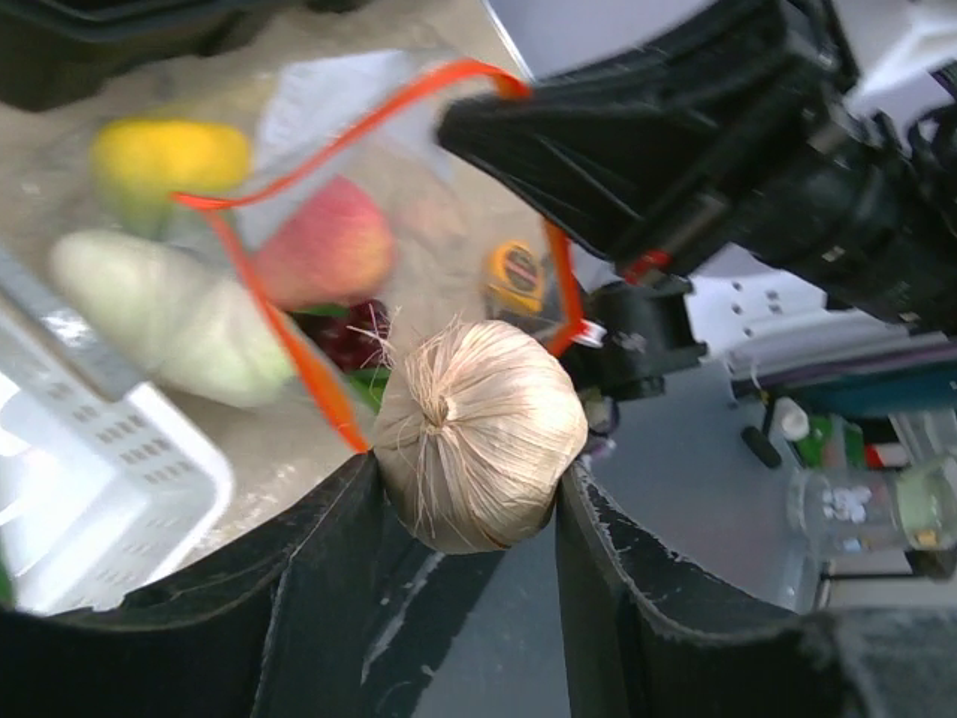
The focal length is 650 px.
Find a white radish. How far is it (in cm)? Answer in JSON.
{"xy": [169, 307], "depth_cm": 28.7}
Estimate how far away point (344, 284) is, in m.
0.31
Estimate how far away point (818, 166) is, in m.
0.19
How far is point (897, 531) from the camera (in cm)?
74.9
